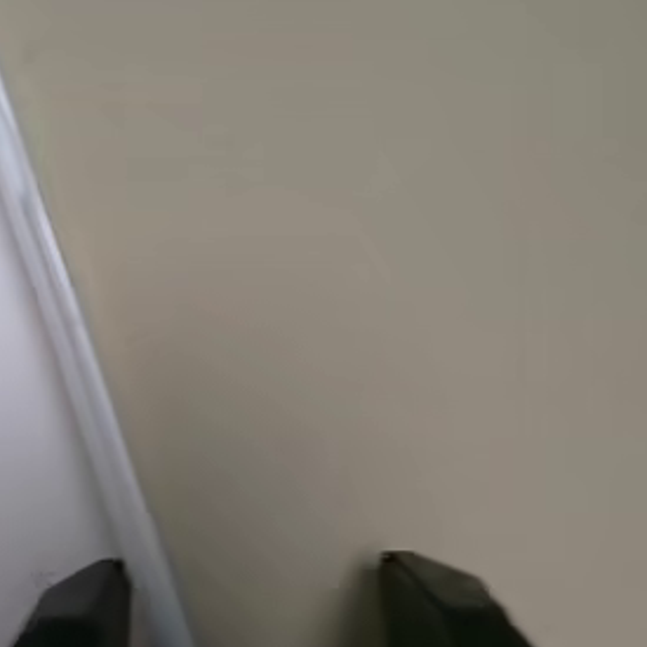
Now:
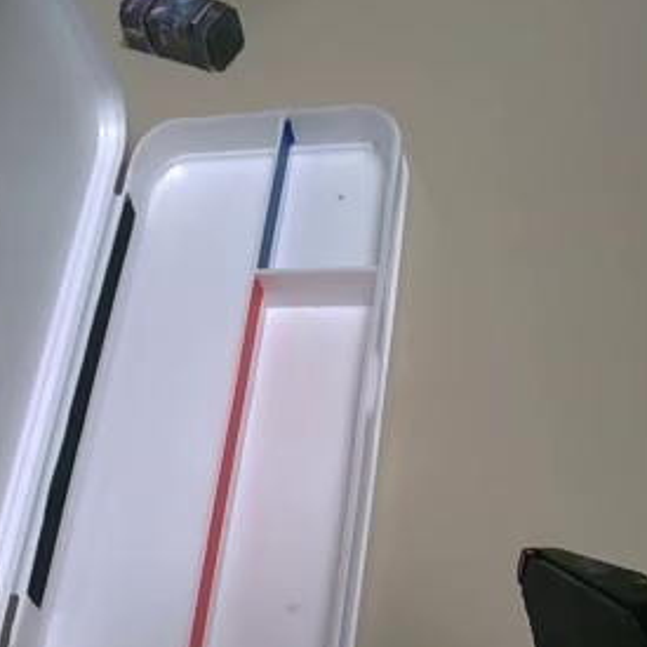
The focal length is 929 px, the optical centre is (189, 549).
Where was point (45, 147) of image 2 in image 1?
out of view
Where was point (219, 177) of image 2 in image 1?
out of view
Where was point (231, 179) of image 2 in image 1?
out of view
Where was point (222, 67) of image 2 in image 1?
out of view
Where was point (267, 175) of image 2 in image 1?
out of view
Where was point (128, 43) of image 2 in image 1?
out of view
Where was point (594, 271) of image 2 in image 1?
out of view
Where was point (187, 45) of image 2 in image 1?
out of view
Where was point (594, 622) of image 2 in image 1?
on the gripper
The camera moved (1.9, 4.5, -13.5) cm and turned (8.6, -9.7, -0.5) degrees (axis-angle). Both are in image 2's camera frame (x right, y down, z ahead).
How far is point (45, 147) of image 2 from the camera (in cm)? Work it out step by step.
Match in image 1: out of view, so can't triangulate
Depth ~ 26.0 cm
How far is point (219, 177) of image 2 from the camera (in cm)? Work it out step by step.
Match in image 1: out of view, so can't triangulate
Depth ~ 29.4 cm
